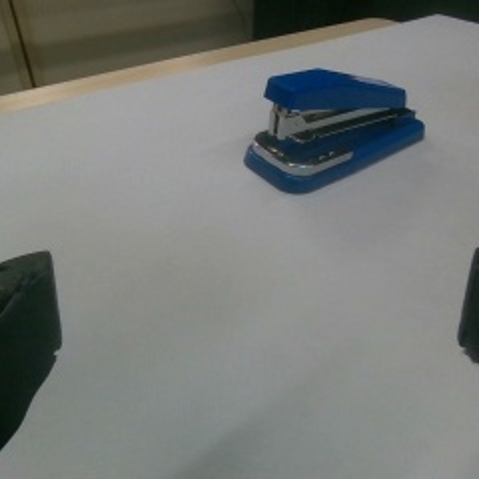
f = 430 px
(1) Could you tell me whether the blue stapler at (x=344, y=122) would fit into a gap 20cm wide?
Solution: Yep
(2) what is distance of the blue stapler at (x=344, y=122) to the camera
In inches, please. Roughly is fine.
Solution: 11in from the camera.
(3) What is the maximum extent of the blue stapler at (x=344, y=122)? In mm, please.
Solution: Around 108mm, longest side.
